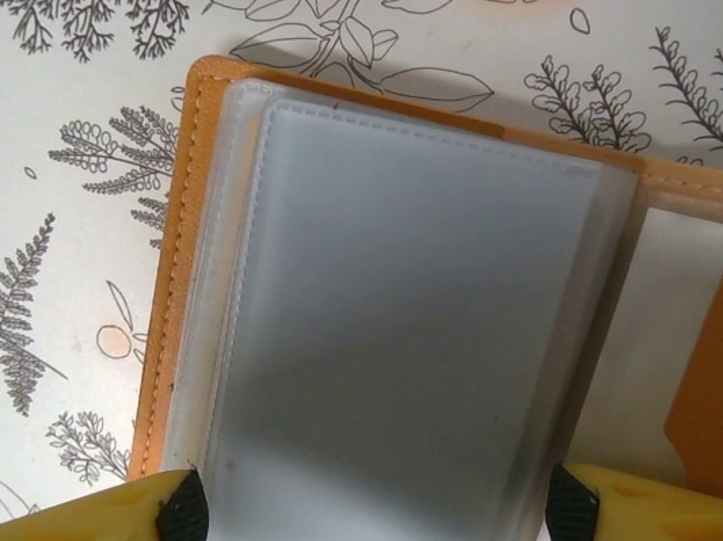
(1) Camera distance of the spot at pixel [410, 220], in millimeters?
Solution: 84mm
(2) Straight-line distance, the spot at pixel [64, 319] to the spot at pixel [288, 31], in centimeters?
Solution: 8.0cm
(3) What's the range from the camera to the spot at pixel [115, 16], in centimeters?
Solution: 10.8cm
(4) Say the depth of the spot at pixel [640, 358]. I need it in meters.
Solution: 0.087m
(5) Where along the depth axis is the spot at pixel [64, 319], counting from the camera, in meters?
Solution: 0.121m
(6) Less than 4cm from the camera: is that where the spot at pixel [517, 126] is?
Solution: no
